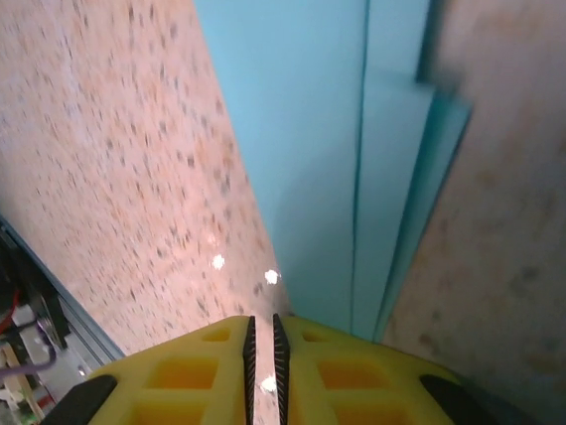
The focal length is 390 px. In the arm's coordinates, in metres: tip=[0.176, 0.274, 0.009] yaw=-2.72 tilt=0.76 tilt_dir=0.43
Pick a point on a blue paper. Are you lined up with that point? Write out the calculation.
Blue paper: pixel (448, 119)
Spot straight below the gripper: (279, 324)
Offset right in the picture ~ 0.031 m
Offset up in the picture ~ 0.059 m
Picture right, in the arm's axes = (cos(yaw), sin(yaw)) = (cos(-2.72), sin(-2.72)) = (-0.912, -0.409)
Picture up, in the arm's axes = (-sin(yaw), cos(yaw)) = (0.409, -0.912)
Move = offset right * picture right + offset up * picture up = 0.031 * (-0.912, -0.409) + 0.059 * (0.409, -0.912) = (-0.004, -0.066) m
Goal = tip + move = (0.176, 0.274) + (-0.004, -0.066) = (0.172, 0.208) m
Length of the move = sqrt((-0.004)**2 + (-0.066)**2) = 0.066 m
Lined up (within 0.02 m)? 0.066 >= 0.02, so no
